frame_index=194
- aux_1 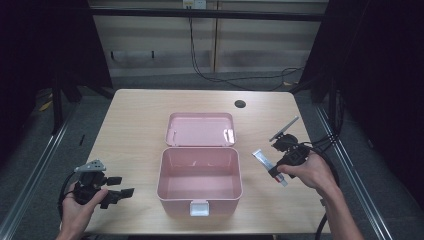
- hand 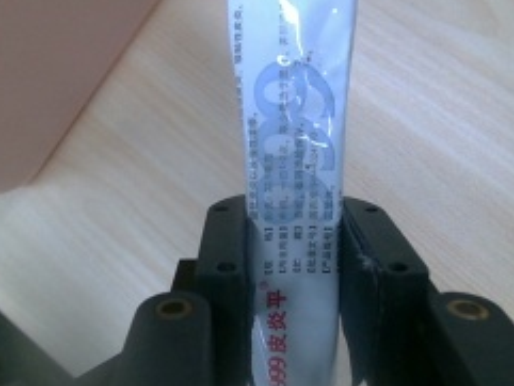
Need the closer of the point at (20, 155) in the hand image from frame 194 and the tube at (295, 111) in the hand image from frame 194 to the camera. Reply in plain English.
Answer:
I'd say the tube at (295, 111) in the hand image from frame 194.
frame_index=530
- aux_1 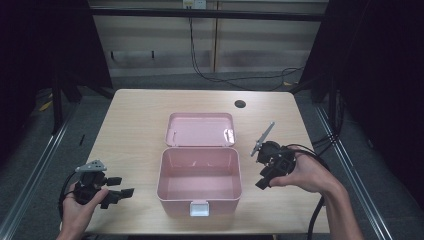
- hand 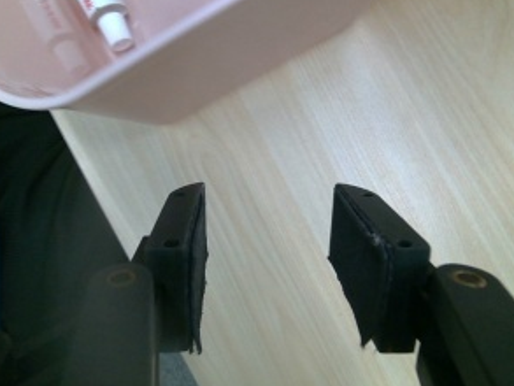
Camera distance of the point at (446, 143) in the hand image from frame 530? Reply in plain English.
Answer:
Roughly 0.224 m.
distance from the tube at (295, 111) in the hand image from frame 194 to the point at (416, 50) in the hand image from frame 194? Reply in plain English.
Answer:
Straight line: 0.130 m.
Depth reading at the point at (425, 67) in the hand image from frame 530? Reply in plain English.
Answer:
Its depth is about 0.221 m.
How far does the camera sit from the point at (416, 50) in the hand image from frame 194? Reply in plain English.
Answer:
It's roughly 0.193 m from the lens.
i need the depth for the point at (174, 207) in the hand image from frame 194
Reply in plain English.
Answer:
Its depth is about 0.214 m.
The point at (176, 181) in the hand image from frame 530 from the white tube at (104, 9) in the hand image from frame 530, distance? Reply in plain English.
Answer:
My estimate is 0.104 m.
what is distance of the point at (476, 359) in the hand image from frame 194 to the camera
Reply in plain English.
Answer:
0.060 m.
